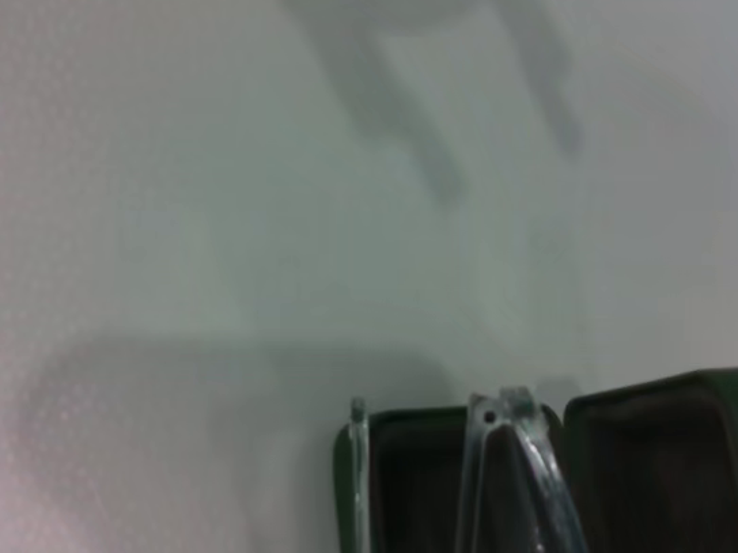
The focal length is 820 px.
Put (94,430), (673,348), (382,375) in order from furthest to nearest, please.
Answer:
(673,348) → (382,375) → (94,430)

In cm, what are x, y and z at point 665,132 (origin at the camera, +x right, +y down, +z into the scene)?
(11.0, -5.4, 31.0)

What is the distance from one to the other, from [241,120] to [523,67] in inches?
4.42

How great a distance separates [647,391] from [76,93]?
0.143 m

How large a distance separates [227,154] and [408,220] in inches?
2.17

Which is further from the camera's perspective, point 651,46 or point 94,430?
point 651,46

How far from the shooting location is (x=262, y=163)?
20.5 centimetres

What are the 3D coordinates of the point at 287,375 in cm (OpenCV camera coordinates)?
(-1.9, 2.3, 19.3)

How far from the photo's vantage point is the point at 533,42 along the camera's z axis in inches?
11.03

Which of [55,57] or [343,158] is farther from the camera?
[343,158]

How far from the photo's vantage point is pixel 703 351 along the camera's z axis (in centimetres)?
28.7

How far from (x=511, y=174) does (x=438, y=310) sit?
0.057 meters

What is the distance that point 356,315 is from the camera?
0.209 metres

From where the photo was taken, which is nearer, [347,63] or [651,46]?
[347,63]

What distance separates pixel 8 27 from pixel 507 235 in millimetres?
144

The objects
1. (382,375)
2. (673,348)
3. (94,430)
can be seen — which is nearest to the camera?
(94,430)

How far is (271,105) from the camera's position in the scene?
0.692 ft

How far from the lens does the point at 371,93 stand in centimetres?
23.2

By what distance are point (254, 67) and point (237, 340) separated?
0.072 m

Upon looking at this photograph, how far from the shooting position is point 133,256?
17.9 cm

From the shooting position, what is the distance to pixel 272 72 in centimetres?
21.4

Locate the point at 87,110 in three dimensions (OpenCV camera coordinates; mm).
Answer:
(-62, -36, 182)

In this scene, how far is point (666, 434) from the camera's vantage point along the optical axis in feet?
0.599
